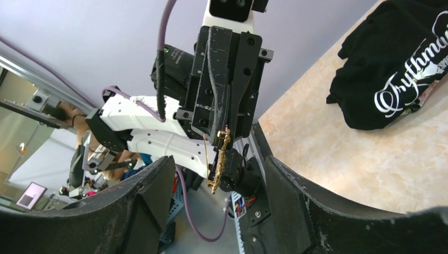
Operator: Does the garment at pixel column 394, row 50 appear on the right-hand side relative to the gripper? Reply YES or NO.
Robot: YES
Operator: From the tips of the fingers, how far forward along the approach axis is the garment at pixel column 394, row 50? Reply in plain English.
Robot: Counting only the direction the gripper points, the garment at pixel column 394, row 50 is ahead of the jaw tips by 29.1 cm.
